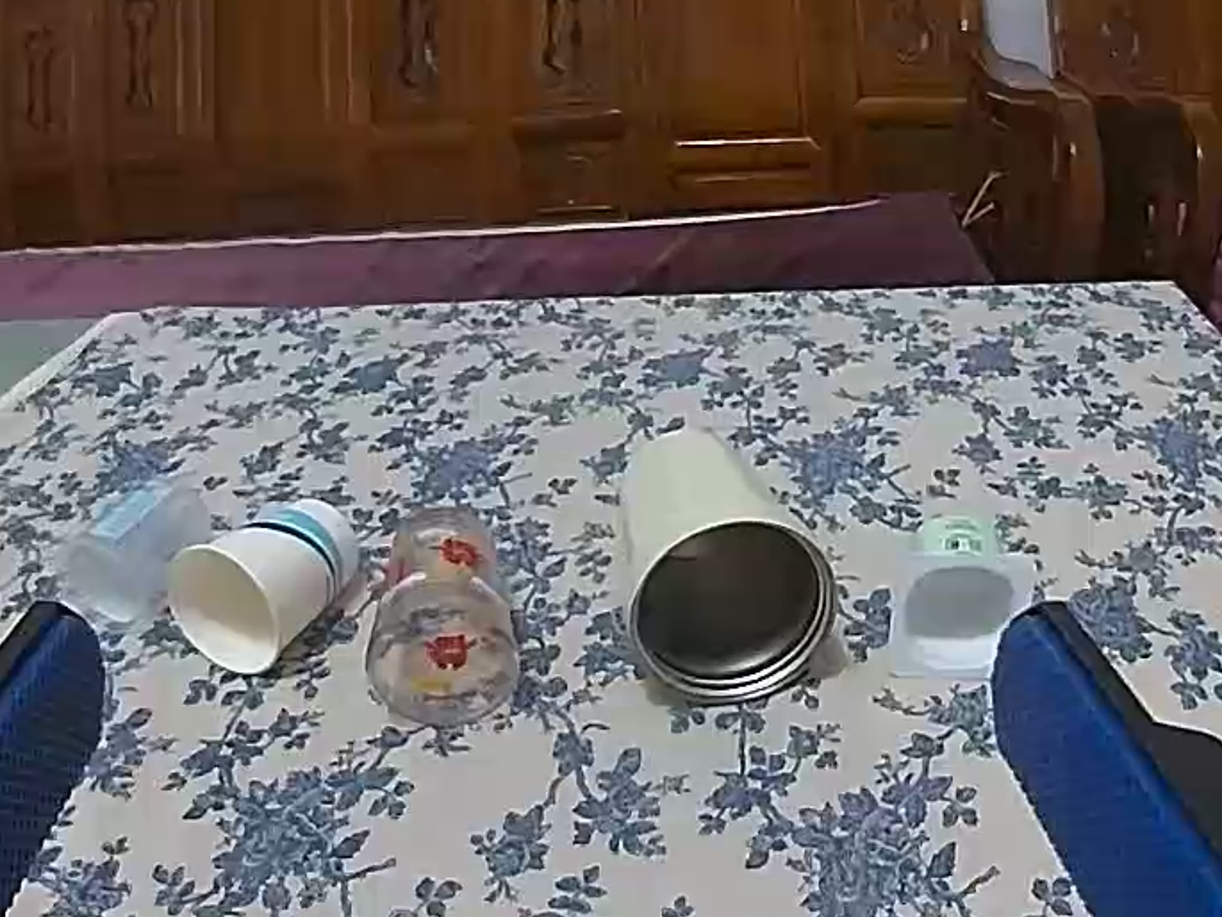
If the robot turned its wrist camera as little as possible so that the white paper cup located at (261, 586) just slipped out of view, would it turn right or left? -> Right
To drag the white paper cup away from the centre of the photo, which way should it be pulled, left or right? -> Left
